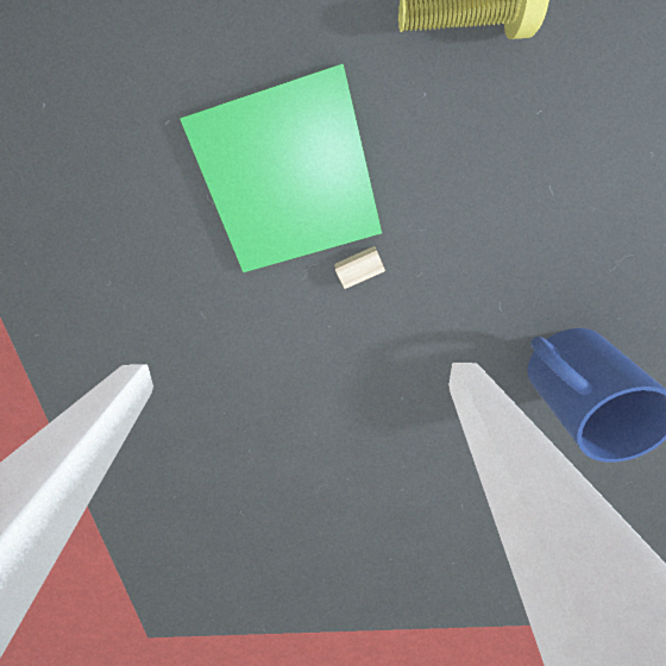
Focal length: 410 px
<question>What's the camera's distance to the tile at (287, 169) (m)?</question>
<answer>0.271 metres</answer>
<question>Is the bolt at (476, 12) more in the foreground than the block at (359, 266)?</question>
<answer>Yep</answer>
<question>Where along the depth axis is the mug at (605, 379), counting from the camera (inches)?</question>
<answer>11.2 inches</answer>
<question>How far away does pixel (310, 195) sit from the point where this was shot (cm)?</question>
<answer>28.0 centimetres</answer>
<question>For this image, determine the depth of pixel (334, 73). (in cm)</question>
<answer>24.6 centimetres</answer>
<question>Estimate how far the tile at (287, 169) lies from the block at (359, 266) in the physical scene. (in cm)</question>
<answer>8.3 centimetres</answer>
